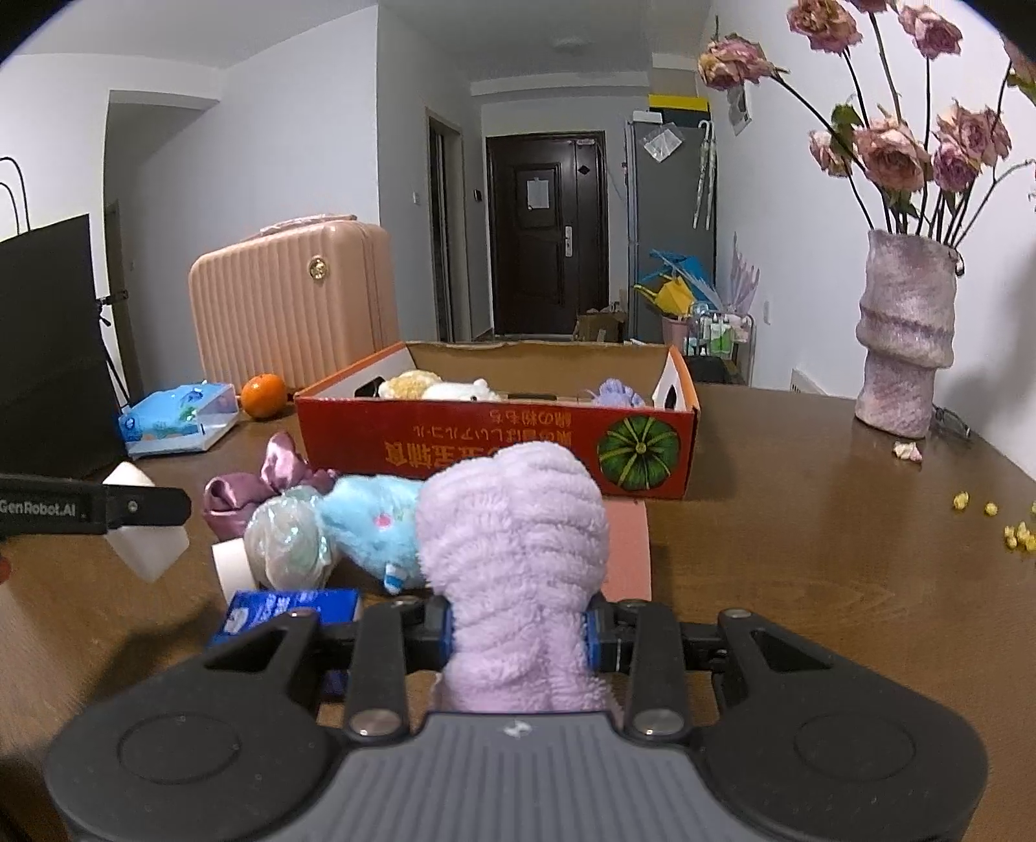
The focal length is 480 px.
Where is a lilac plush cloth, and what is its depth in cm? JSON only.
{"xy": [512, 530], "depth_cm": 11.0}
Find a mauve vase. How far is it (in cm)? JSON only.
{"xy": [904, 328], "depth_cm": 39.1}
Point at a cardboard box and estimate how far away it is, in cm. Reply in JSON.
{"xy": [634, 451], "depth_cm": 33.2}
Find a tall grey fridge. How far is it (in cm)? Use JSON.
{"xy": [664, 191], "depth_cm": 250.7}
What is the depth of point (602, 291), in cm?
452.8
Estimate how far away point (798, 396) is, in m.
0.572
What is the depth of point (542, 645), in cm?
9.9
